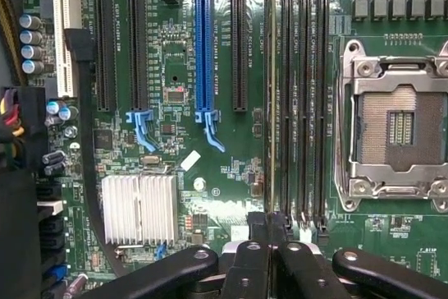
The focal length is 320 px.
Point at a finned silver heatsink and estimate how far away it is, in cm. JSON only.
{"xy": [139, 207], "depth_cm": 20.1}
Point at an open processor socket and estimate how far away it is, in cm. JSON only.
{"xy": [400, 127], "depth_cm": 19.2}
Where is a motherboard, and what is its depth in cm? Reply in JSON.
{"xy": [225, 168], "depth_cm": 20.3}
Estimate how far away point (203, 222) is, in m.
0.21
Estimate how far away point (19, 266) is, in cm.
17.3
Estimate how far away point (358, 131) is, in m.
0.19
